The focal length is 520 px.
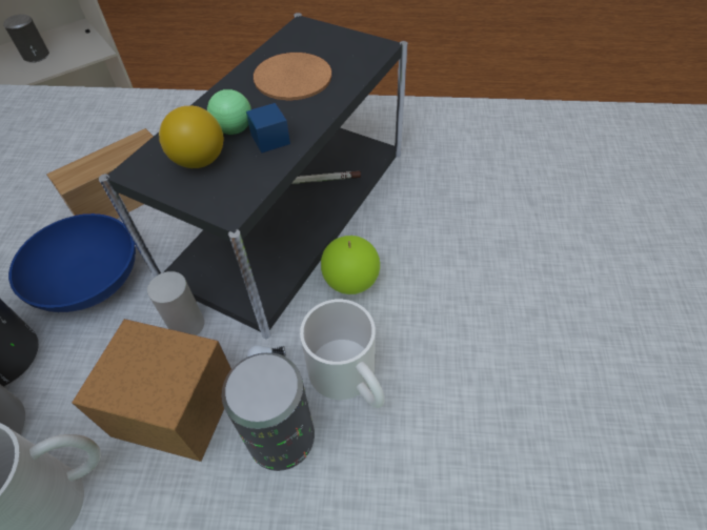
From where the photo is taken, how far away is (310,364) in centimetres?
50.4

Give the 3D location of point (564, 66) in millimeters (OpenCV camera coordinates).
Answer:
(1014, -952, 2477)

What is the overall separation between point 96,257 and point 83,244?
0.078ft

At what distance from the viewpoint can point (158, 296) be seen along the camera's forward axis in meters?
0.54

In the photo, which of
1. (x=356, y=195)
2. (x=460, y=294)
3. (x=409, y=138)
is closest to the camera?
(x=460, y=294)

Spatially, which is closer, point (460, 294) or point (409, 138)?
point (460, 294)

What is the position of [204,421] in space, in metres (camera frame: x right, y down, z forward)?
(-0.141, 0.148, 0.497)

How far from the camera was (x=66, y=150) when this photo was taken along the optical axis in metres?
0.80

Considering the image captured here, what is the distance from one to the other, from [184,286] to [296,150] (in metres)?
0.18

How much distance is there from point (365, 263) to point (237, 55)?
2339mm

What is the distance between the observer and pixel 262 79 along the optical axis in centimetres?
58.6

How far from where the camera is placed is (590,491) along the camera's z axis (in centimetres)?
48.2

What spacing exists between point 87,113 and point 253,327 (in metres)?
0.51

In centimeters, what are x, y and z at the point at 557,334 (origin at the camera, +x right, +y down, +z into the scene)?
(23.0, 7.9, 58.3)

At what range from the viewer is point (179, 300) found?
0.54m

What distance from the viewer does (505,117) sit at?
0.82m

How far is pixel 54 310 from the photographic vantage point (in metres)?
0.58

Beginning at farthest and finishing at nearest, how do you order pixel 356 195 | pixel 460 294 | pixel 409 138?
pixel 409 138
pixel 356 195
pixel 460 294

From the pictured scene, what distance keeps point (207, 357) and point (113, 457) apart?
0.15m

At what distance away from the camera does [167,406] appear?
0.45 meters

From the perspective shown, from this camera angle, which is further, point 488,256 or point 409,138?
point 409,138

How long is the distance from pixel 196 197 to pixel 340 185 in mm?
270
